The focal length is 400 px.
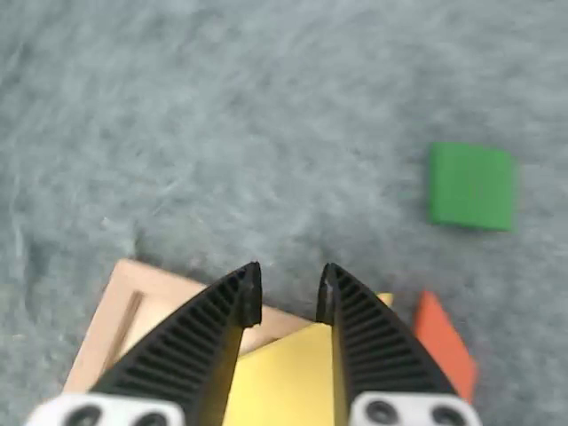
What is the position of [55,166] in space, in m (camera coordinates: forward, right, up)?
(0.161, -0.095, 0.019)

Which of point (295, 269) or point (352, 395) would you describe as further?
point (295, 269)

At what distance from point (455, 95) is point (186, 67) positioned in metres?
0.124

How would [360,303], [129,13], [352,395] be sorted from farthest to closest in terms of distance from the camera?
[129,13], [360,303], [352,395]

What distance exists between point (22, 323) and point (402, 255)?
0.154 metres

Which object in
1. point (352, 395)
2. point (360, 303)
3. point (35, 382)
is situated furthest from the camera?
point (35, 382)

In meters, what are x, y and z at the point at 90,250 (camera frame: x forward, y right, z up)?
(0.159, -0.080, -0.015)

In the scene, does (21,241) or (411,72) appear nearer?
(21,241)

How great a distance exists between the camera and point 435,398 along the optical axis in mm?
77

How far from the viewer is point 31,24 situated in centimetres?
16.9

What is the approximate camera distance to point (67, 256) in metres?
0.157

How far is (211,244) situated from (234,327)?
0.064 meters

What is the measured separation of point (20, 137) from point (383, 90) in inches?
6.12

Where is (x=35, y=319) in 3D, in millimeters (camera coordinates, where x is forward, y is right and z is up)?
(153, -98, -40)

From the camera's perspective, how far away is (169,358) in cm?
8.7

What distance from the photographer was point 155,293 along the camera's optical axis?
0.499 feet

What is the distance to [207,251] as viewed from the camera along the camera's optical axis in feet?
0.540

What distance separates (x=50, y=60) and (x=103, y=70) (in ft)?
0.072

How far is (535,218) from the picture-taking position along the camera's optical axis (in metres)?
0.186

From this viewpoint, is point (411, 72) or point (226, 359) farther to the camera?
point (411, 72)

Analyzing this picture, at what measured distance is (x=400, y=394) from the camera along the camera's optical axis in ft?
0.255

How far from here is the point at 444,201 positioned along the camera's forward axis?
0.563 ft

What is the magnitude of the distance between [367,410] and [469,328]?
12.0cm
